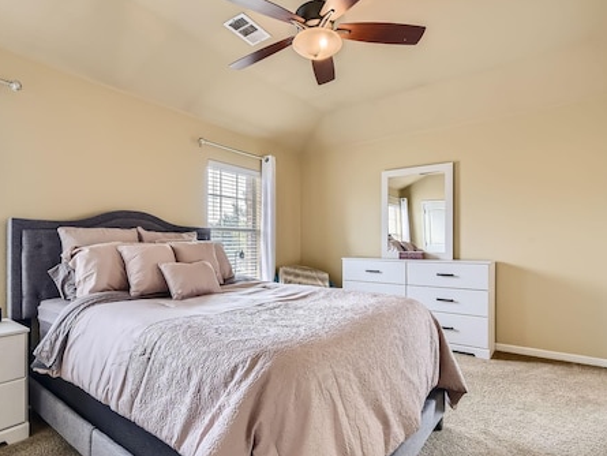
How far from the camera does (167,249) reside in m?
2.55

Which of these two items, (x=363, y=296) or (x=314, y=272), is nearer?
(x=363, y=296)

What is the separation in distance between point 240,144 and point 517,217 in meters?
3.06

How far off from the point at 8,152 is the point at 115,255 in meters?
1.04

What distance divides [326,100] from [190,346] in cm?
369

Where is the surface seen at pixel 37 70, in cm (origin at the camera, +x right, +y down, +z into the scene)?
(-196, -116, 248)

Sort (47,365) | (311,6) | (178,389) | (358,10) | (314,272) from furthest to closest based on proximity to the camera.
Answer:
(314,272)
(358,10)
(311,6)
(47,365)
(178,389)

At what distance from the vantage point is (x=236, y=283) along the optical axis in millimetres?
2910

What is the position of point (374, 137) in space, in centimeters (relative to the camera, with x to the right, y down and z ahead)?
(84, -112, 478)

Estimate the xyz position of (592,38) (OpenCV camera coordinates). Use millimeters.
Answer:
(2290, -1515, 3396)

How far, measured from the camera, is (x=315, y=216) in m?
5.26

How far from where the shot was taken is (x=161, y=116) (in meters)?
3.41

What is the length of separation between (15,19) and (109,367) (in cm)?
233

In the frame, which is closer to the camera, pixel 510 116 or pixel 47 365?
pixel 47 365

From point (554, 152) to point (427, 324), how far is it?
108 inches

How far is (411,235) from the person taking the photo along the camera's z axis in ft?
14.8

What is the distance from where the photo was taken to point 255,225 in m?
4.63

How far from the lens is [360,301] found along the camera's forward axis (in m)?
2.14

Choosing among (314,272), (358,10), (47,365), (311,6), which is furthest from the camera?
(314,272)

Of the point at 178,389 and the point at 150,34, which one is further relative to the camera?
the point at 150,34

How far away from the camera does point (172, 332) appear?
139cm

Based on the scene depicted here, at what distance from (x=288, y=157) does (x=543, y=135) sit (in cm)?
281

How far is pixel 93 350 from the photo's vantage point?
5.17 feet
